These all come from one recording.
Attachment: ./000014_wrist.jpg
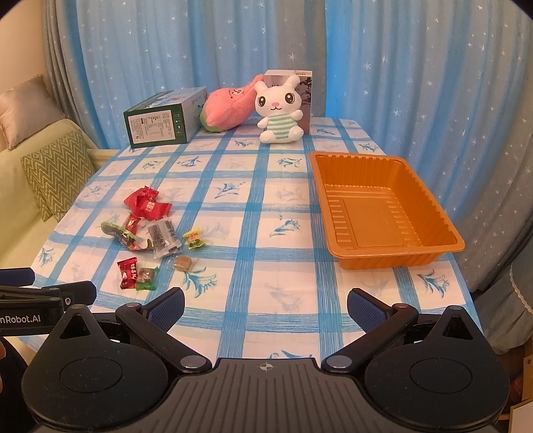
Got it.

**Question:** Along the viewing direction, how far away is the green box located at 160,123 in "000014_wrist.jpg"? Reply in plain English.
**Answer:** Depth: 0.624 m.

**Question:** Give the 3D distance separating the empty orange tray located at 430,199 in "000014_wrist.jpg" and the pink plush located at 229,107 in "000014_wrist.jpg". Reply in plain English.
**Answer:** 0.572 m

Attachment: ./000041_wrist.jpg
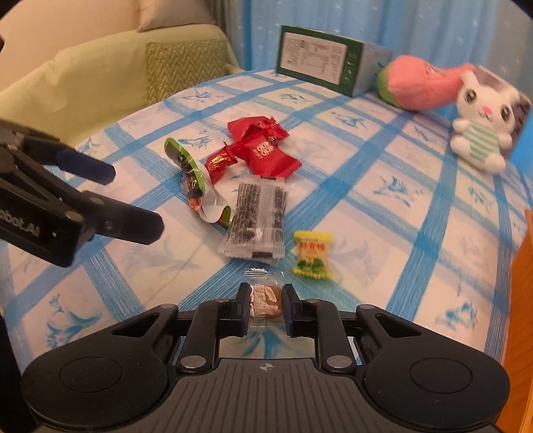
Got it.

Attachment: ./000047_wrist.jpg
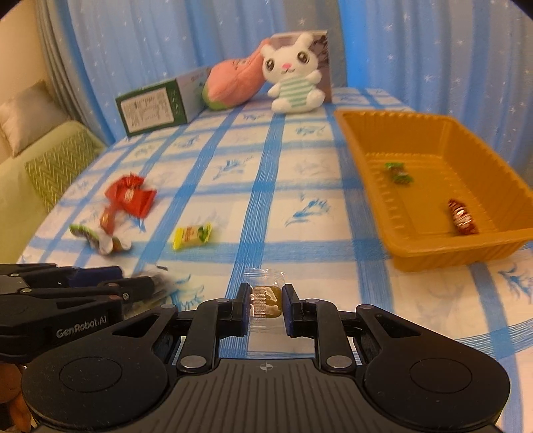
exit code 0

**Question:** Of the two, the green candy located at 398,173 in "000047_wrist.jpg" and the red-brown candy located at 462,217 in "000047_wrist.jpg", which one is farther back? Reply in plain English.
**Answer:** The green candy is further.

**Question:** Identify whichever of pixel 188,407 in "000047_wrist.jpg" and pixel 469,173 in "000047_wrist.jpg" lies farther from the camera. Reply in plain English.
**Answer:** Pixel 469,173 in "000047_wrist.jpg" is farther.

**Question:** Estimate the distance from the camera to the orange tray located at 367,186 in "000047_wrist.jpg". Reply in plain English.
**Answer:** Looks like 0.192 m.

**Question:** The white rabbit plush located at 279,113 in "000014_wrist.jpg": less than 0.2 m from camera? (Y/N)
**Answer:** N

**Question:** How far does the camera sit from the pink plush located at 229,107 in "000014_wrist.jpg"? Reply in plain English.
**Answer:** About 0.653 m.

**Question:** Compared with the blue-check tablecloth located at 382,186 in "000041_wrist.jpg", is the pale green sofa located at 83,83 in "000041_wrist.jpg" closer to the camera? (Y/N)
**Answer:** N

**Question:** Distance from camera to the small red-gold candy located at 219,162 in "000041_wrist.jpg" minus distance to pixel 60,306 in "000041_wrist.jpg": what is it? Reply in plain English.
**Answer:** Just about 0.090 m.

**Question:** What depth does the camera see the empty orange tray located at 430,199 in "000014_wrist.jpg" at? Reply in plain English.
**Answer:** Roughly 0.357 m from the viewpoint.

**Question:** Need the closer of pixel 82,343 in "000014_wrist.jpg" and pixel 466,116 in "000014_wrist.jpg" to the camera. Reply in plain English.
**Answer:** I'd say pixel 82,343 in "000014_wrist.jpg".

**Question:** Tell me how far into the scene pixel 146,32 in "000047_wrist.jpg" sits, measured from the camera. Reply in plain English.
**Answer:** Looks like 0.686 m.

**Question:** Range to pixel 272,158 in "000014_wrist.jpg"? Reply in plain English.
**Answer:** 0.573 m.

